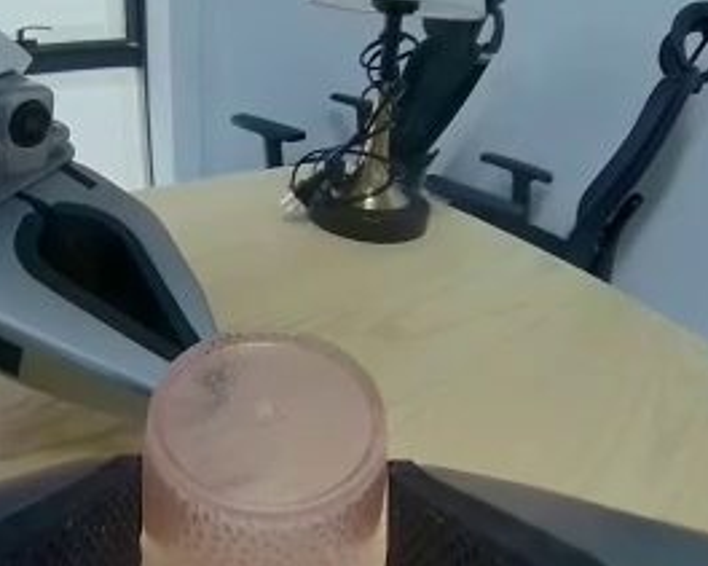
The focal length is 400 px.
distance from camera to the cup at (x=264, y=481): 76 mm
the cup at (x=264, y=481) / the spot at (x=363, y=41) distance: 1747 mm
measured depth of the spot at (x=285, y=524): 72 mm
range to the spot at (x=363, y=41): 1503 mm
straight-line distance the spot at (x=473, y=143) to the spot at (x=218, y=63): 951 mm
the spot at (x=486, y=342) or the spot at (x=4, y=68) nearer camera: The spot at (x=4, y=68)
